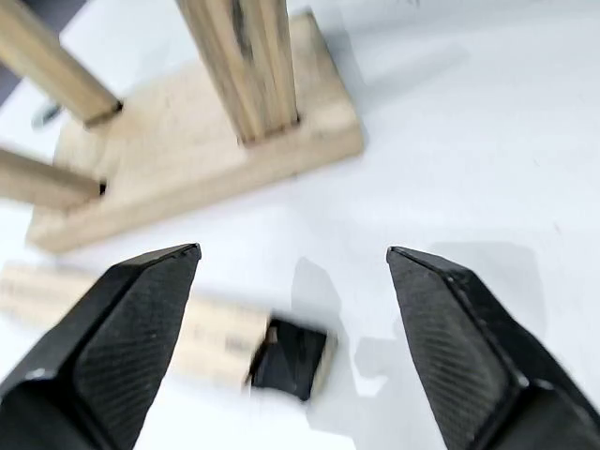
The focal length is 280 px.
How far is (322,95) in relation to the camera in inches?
6.66

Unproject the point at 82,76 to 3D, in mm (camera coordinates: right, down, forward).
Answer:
(-159, -119, 205)

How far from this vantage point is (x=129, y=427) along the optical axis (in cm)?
6.2

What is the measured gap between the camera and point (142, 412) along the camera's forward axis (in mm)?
66

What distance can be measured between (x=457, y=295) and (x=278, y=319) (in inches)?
3.54

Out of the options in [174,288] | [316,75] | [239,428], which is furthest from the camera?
[316,75]

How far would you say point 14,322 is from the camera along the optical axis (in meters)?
0.197

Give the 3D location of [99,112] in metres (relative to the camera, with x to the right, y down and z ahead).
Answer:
(-0.160, -0.103, 0.227)

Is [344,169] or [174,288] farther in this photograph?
[344,169]

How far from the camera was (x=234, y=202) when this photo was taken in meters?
0.186

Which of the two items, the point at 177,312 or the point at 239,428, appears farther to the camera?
the point at 239,428

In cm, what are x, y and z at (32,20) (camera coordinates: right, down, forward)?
(-16.9, -13.9, 17.1)

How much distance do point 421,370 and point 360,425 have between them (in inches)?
2.25

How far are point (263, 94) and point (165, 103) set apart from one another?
0.365ft

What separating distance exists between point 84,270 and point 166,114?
12.6 centimetres

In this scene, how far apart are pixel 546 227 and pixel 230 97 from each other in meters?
0.163

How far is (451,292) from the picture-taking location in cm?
6.3

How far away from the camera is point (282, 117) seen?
162 mm

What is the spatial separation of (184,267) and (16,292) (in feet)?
0.625

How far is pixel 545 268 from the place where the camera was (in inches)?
4.80

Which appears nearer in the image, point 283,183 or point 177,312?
point 177,312

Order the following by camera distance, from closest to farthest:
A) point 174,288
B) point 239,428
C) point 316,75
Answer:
point 174,288, point 239,428, point 316,75

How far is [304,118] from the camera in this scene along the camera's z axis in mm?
166
